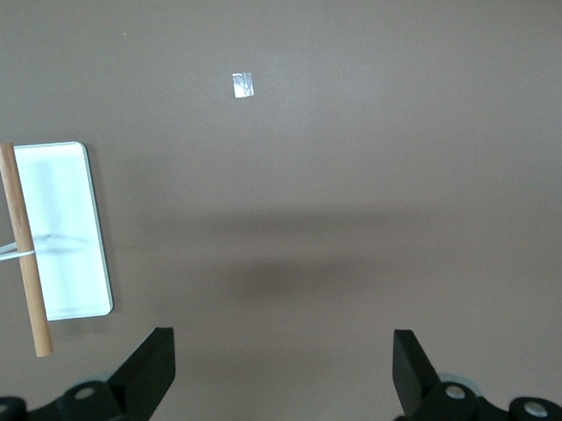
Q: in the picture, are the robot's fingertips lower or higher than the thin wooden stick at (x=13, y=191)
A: lower
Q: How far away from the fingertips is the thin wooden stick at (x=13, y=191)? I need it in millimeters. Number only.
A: 381
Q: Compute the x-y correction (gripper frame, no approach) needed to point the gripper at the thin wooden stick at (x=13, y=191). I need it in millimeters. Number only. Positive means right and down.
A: (-301, -46)
